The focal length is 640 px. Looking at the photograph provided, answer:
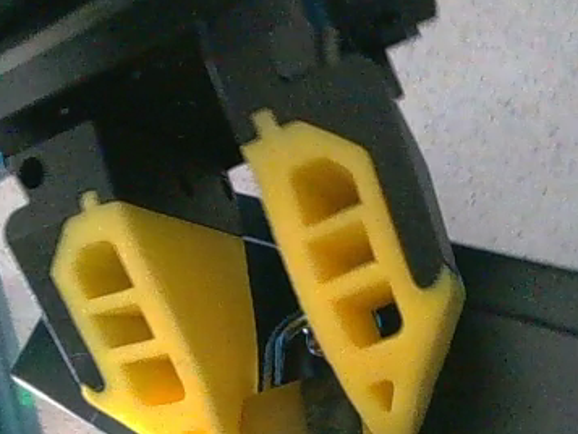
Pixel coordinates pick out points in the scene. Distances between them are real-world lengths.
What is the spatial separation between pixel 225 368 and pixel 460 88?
1.182 ft

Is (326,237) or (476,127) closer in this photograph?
(326,237)

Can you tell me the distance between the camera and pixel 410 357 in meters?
0.107

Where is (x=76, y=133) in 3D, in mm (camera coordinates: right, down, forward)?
(-39, -15, 118)

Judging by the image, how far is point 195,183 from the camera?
15.0 centimetres

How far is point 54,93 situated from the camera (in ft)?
0.376

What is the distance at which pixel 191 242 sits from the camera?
0.448 ft

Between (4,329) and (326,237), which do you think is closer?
(326,237)

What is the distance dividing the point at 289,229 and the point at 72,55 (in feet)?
0.161

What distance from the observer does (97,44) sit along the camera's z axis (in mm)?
113

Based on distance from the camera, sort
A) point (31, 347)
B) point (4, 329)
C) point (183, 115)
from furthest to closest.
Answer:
1. point (4, 329)
2. point (31, 347)
3. point (183, 115)

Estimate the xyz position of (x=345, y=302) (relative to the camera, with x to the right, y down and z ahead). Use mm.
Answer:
(10, 15, 110)

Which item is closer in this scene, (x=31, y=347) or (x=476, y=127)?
(x=31, y=347)

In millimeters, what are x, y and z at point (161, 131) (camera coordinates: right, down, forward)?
(-28, -18, 140)

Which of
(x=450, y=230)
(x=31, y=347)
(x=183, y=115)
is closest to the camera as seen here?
(x=183, y=115)

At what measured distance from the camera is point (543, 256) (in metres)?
0.348

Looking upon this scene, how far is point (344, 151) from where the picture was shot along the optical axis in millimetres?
104

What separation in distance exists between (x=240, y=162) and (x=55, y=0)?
6.2 cm

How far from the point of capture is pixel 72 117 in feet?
0.404

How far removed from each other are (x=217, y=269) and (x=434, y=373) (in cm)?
5.4

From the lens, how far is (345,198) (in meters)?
0.114

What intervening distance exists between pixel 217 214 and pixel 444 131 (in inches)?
11.84

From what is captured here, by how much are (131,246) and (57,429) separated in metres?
0.360
